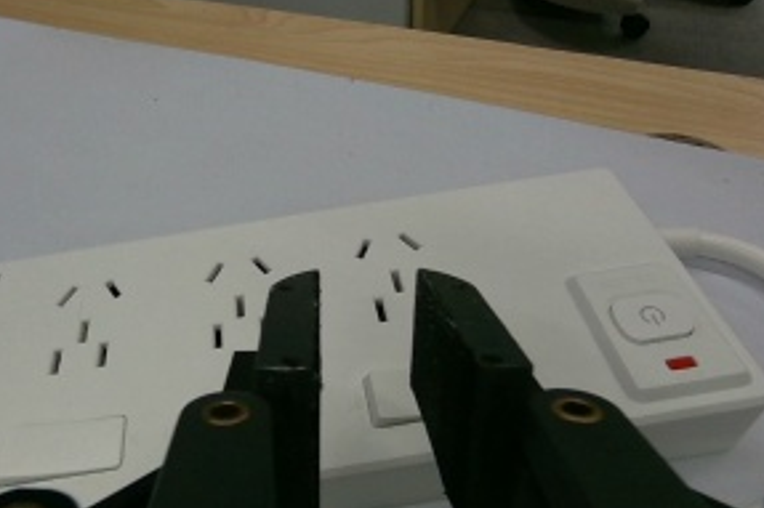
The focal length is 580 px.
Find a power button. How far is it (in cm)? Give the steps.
Position in the image: (653, 317)
Opposite edges: (613, 317), (693, 317)
Apparent size = 693 − 613 = 80 px
True size ≈ 1.9 cm
Depth = focal length × true size ÷ apparent size = 580 × 1.9 ÷ 80 = 13.8 cm
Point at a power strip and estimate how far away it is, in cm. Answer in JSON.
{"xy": [81, 339], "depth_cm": 15.9}
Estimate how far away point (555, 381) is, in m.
0.135
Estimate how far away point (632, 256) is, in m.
0.158
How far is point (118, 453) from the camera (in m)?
0.133
